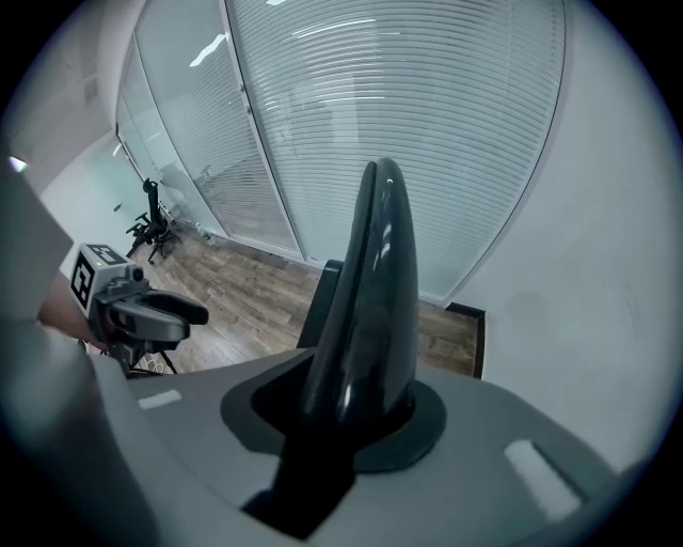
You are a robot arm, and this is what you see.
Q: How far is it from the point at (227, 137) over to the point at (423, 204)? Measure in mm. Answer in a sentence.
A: A straight line from the point at (227, 137) to the point at (423, 204) would be 1124 mm long.
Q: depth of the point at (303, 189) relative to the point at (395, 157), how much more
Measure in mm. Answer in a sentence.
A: Subtracting the depth of the point at (395, 157) from that of the point at (303, 189) gives 283 mm.
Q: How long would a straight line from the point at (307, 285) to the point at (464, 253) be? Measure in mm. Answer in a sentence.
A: The straight-line distance between the point at (307, 285) and the point at (464, 253) is 1014 mm.
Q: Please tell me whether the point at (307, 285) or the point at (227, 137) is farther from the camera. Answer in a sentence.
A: Depth comparison of the point at (307, 285) and the point at (227, 137): the farther is the point at (307, 285).
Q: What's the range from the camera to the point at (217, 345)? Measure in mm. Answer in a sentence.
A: The z-distance from the camera to the point at (217, 345) is 982 mm.
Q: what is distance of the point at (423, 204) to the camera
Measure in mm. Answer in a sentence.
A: The point at (423, 204) has a depth from the camera of 585 mm.
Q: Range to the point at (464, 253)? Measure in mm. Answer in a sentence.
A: The camera is separated from the point at (464, 253) by 650 mm.
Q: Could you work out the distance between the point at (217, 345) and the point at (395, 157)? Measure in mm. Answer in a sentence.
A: distance from the point at (217, 345) to the point at (395, 157) is roughly 1574 mm
